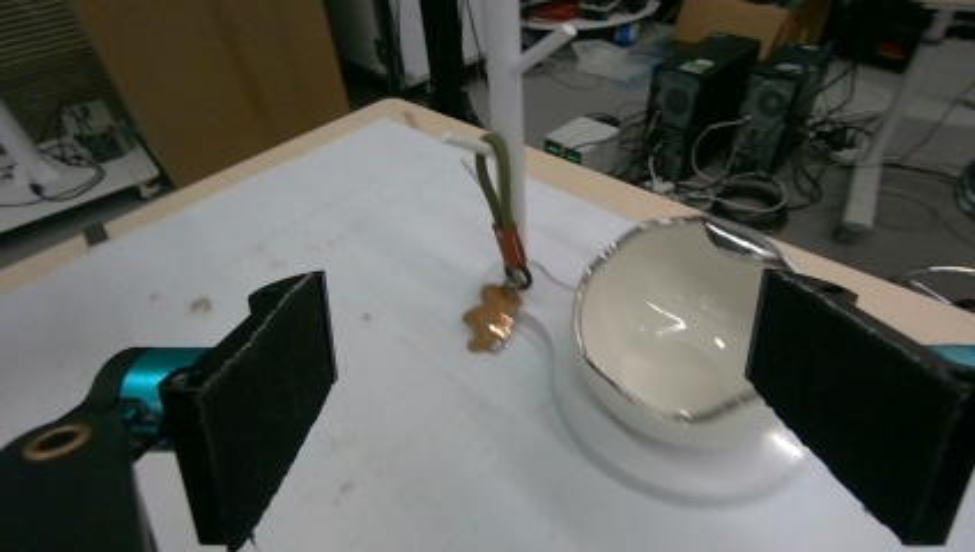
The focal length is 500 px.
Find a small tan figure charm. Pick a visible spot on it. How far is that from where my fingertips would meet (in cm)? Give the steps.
Where the fingertips would meet: at (525, 314), depth ≈ 11.2 cm
Small tan figure charm: at (488, 318), depth ≈ 38.8 cm
Ahead = object depth - fingertip depth = 38.8 - 11.2 = 27.6 cm
Right of the fingertips ≈ -0.7 cm
Down from the fingertips ≈ 2.4 cm
Total distance = √(ahead² + right² + down²) = √(27.6² + (-0.7)² + 2.4²) = 27.7 cm
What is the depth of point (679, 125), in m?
1.544
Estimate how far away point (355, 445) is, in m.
0.322
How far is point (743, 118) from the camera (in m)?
1.531
